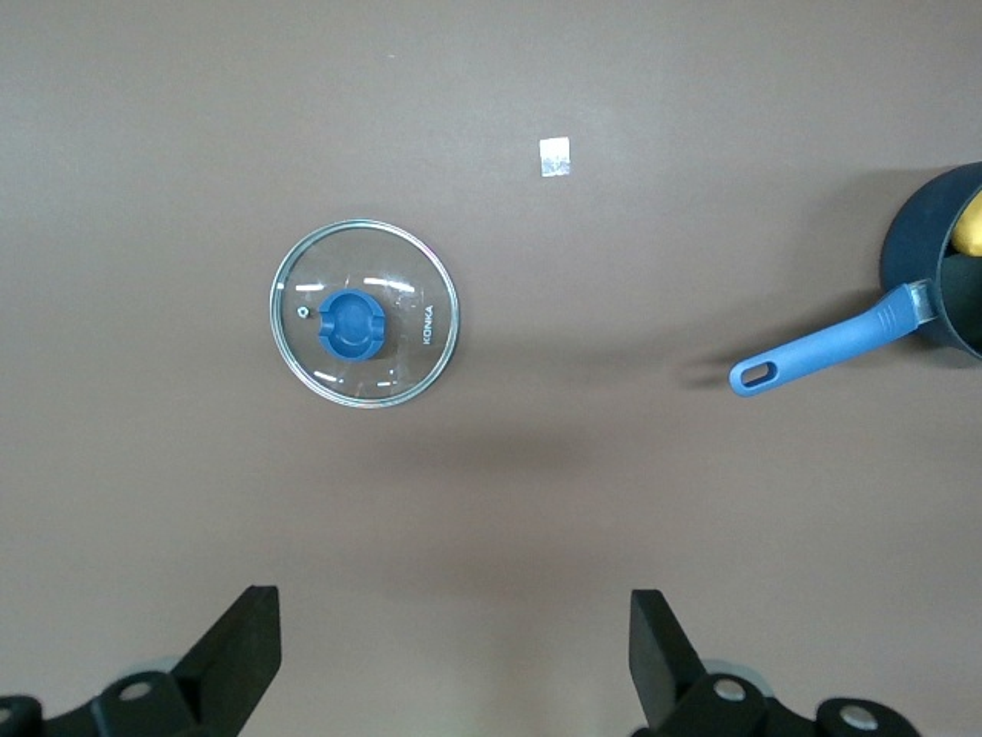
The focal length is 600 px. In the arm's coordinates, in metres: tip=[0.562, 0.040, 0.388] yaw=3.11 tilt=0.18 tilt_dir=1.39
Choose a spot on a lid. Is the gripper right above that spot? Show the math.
Lid: pixel (362, 300)
Spot straight below the gripper: (495, 329)
Error right in the image ≈ -0.107 m
Error up in the image ≈ 0.036 m
Image right, in the arm's axes = (cos(yaw), sin(yaw)) = (cos(3.11), sin(3.11)) = (-1.000, 0.032)
Image up, in the arm's axes = (-sin(yaw), cos(yaw)) = (-0.032, -1.000)
Move = error right × image right + error up × image up = -0.107 × (-1.000, 0.032) + 0.036 × (-0.032, -1.000) = (0.106, -0.039) m
Goal = tip + move = (0.562, 0.040) + (0.106, -0.039) = (0.668, 0.001) m
Distance to move = √(0.106² + (-0.039)²) = 0.113 m
Lined up (within 0.02 m)? 0.113 ≥ 0.02, so no
